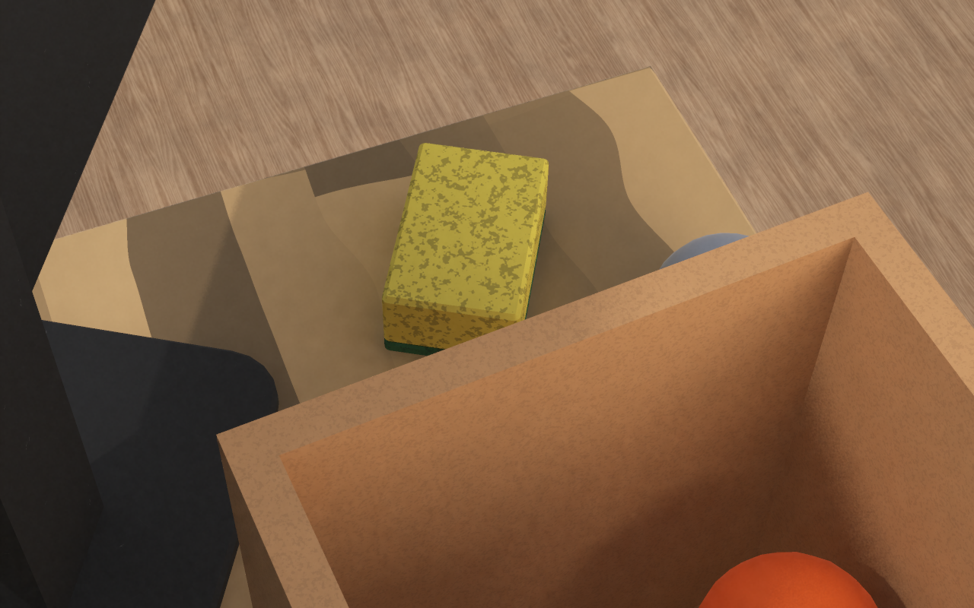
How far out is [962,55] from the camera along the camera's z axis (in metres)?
1.980

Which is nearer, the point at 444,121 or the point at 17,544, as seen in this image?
the point at 17,544

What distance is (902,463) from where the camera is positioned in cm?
50.7

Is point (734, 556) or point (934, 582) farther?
point (734, 556)

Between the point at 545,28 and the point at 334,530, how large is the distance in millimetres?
1563

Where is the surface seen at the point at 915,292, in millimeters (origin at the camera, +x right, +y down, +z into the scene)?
(119, -3, 475)

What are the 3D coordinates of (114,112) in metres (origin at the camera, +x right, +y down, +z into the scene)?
(-0.416, -0.214, 1.906)

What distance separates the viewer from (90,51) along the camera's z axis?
65.1cm

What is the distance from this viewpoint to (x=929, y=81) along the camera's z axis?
76.94 inches

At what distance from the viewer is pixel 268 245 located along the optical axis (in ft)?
2.494

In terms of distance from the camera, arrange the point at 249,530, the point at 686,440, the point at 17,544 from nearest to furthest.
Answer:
1. the point at 249,530
2. the point at 686,440
3. the point at 17,544

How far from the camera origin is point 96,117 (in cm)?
67.0

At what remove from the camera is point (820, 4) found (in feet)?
6.647

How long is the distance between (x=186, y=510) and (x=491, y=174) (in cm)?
19.4

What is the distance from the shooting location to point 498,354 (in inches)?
18.12

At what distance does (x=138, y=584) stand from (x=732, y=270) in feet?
0.948

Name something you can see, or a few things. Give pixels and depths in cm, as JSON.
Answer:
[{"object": "sponge", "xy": [463, 248], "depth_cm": 71.4}]

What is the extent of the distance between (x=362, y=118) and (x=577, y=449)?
4.682ft
